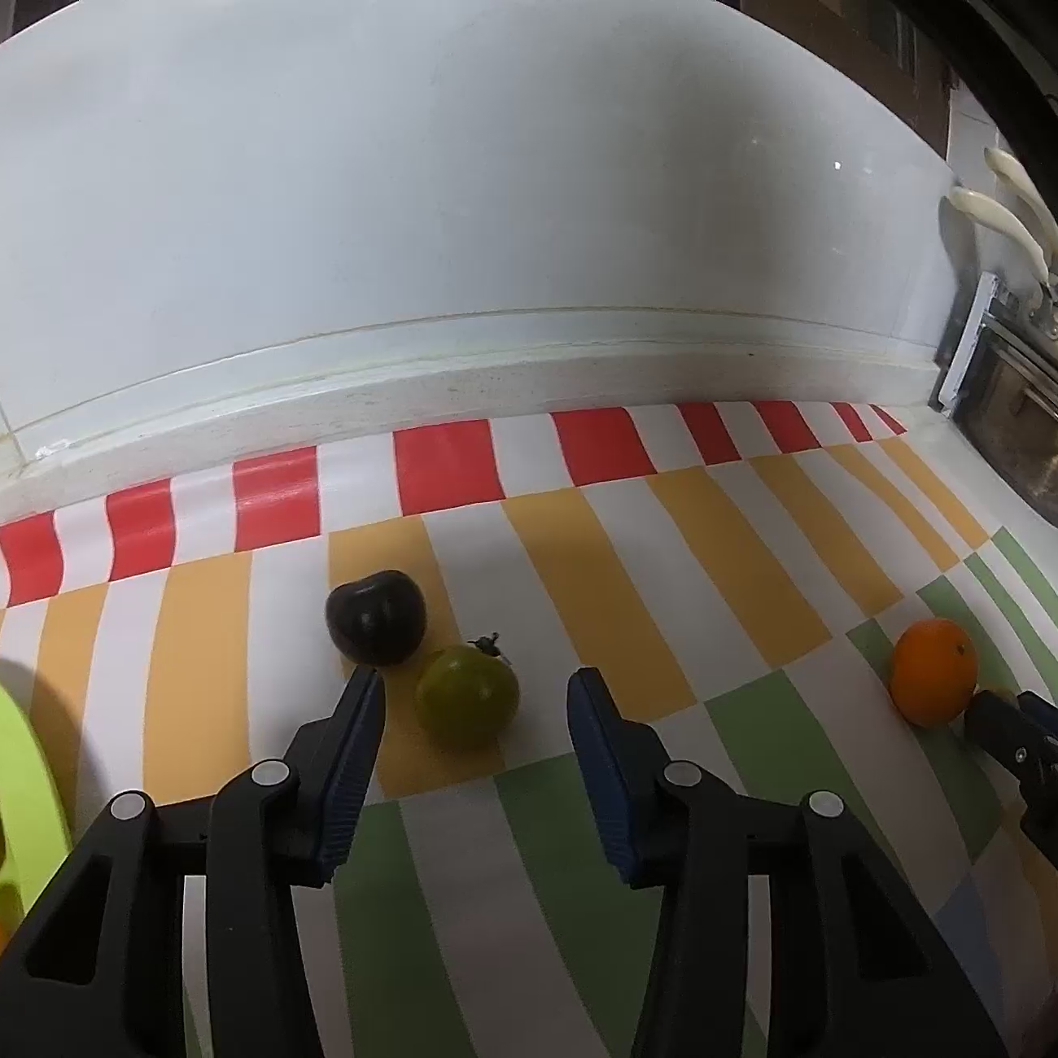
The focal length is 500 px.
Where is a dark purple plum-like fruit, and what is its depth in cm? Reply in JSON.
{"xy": [378, 618], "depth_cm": 14.0}
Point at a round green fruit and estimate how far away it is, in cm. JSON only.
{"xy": [467, 697], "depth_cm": 12.4}
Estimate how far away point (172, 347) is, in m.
0.168
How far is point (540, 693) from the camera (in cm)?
14.7
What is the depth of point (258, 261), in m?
0.157
